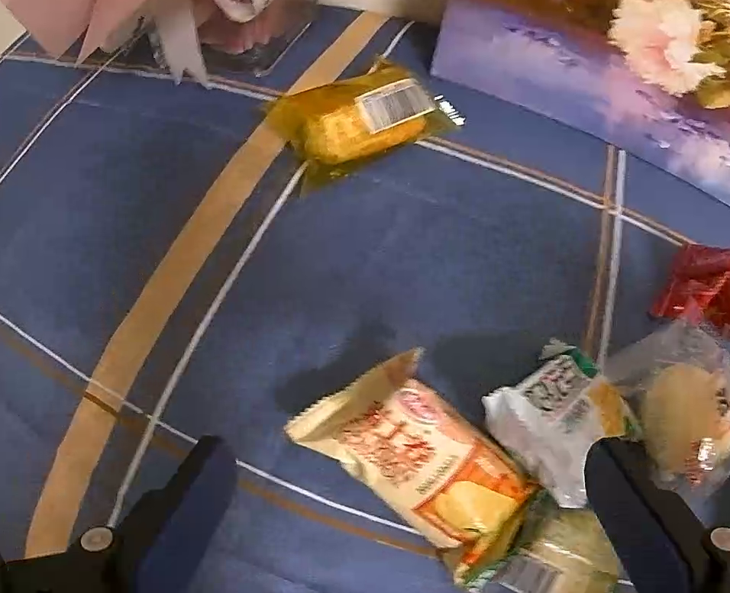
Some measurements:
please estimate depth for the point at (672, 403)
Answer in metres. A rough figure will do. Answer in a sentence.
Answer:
It's roughly 0.18 metres from the lens.
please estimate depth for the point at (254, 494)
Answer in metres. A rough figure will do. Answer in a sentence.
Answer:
It's roughly 0.19 metres from the lens.
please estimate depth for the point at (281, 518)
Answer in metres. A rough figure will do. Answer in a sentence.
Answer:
It's roughly 0.19 metres from the lens.
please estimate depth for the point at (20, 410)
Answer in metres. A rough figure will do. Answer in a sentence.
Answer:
It's roughly 0.20 metres from the lens.
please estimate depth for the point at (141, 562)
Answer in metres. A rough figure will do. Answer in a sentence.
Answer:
It's roughly 0.06 metres from the lens.
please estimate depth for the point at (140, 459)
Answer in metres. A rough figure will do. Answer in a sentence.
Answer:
It's roughly 0.20 metres from the lens.
